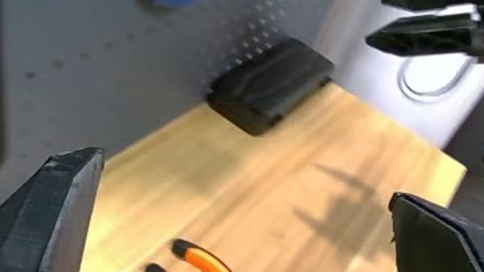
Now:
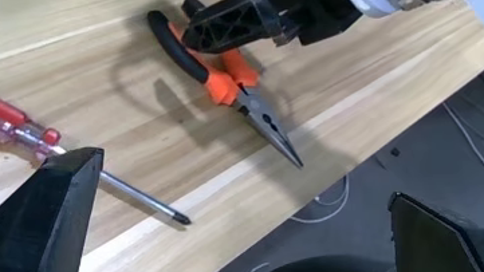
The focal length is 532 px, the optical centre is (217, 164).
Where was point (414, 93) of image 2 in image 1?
hidden
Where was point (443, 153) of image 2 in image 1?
hidden
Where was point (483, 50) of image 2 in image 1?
[447, 179]
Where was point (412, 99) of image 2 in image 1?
hidden
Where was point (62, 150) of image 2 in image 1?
out of view
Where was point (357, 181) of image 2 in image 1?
out of view
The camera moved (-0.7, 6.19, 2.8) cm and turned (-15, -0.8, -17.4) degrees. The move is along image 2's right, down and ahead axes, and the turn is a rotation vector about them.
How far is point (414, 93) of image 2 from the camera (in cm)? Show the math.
In image 1: hidden, so can't triangulate
Estimated depth ≈ 46.5 cm
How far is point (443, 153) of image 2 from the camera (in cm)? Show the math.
In image 1: hidden, so can't triangulate
Estimated depth ≈ 132.5 cm
